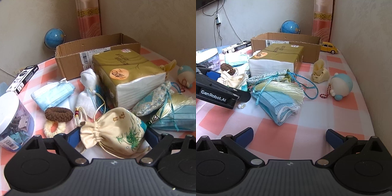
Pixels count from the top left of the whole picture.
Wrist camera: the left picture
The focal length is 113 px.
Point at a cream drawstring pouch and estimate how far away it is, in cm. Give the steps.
Position in the image: (115, 132)
Edges: (83, 124), (144, 134)
Size in pixels = sqrt((144 - 83)^2 + (134 - 124)^2) = 62 px
Physical size: about 7.2 cm
Depth = focal length * physical size / size in pixels = 113 * 7.2 / 62 = 13.1 cm
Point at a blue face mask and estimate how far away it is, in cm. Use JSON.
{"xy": [53, 94], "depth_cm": 19.0}
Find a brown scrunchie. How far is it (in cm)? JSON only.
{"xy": [58, 114], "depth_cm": 15.9}
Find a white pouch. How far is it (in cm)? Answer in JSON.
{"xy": [89, 91], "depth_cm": 19.3}
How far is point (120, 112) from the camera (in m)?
0.141
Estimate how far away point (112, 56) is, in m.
0.214
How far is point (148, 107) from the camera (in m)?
0.150
